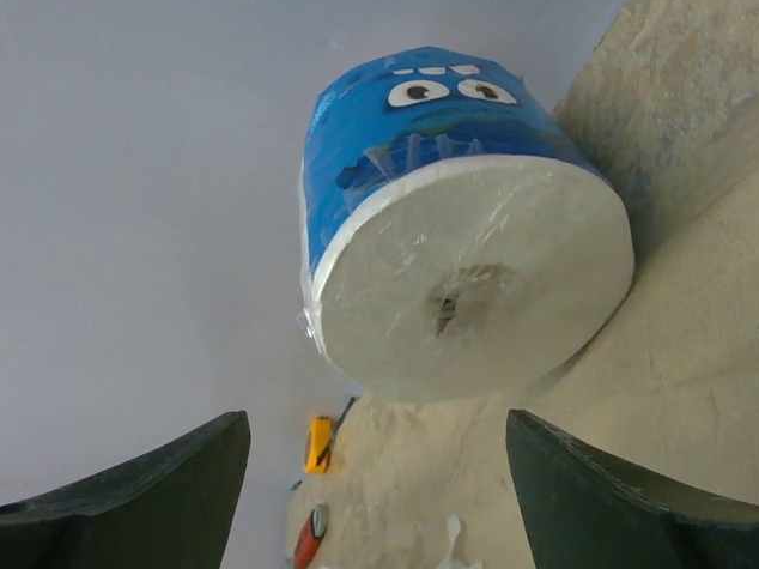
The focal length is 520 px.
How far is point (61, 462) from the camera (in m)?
0.65
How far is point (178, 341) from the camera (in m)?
0.42
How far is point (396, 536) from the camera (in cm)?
36.8
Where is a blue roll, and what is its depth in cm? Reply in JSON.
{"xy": [465, 234], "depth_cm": 15.3}
